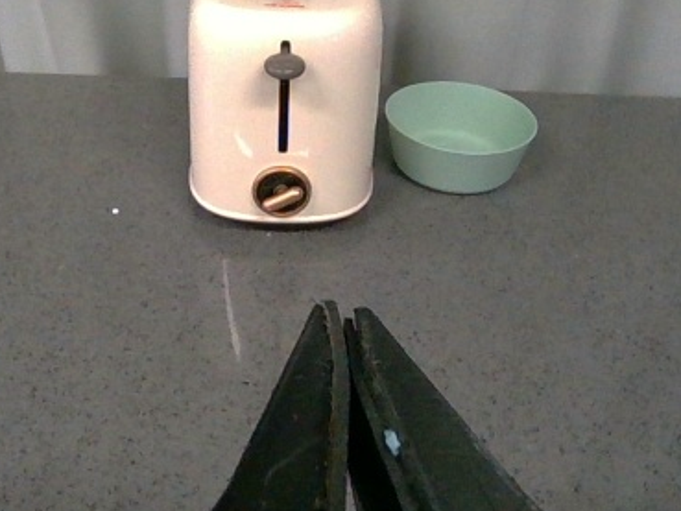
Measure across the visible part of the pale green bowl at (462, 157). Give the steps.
Real span ≈ 11.6 cm
Opposite edges: (390, 137), (532, 137)
Span in the image = 532 - 390 = 142 px
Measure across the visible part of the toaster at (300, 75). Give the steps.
Real span ≈ 12.2 cm
Opposite edges: (189, 75), (379, 75)
Span in the image = 379 - 189 = 190 px
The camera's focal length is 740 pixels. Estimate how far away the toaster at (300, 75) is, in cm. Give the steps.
Distance = focal length × real span / span in the image = 740 × 12.2 / 190 = 47.5 cm
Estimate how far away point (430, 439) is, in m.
0.072
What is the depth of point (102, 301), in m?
0.465
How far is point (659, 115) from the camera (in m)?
0.708
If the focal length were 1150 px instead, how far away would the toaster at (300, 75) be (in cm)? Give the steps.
Distance = focal length × real span / span in the image = 1150 × 12.2 / 190 = 73.8 cm
